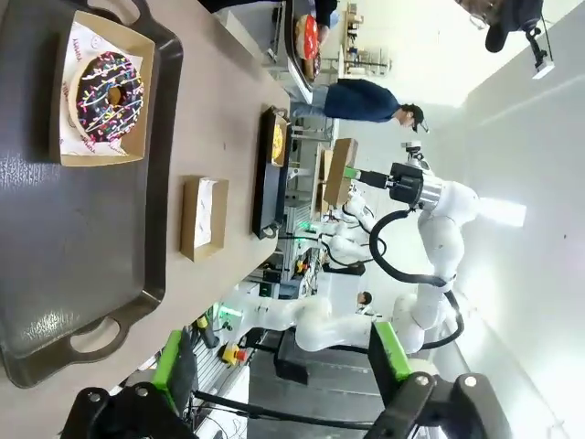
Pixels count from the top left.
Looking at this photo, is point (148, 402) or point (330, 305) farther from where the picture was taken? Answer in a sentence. Point (330, 305) is farther.
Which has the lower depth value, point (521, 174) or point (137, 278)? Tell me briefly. Should be point (137, 278).
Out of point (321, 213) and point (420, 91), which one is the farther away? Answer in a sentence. I think point (420, 91).
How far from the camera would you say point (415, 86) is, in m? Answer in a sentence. I'd say 4.30 m.
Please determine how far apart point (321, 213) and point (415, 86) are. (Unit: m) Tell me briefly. 2.84 m
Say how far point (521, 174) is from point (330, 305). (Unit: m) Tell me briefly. Estimated: 2.42 m.
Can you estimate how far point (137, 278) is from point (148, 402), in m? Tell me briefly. About 0.39 m.
